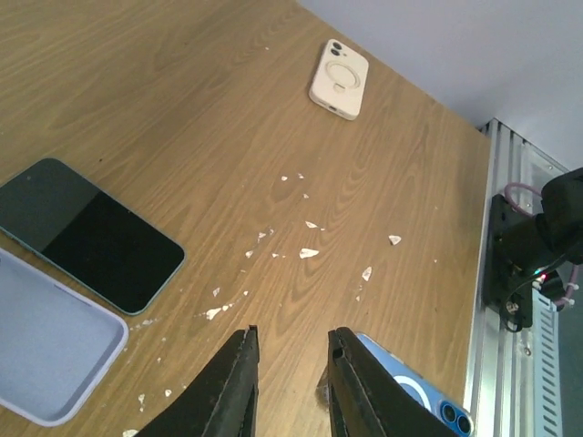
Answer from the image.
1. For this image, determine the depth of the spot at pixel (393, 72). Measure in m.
0.608
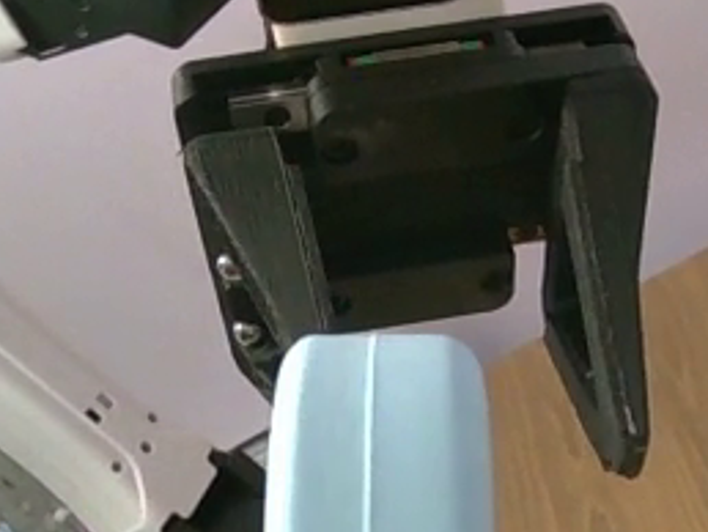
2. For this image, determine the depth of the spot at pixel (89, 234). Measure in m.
0.829
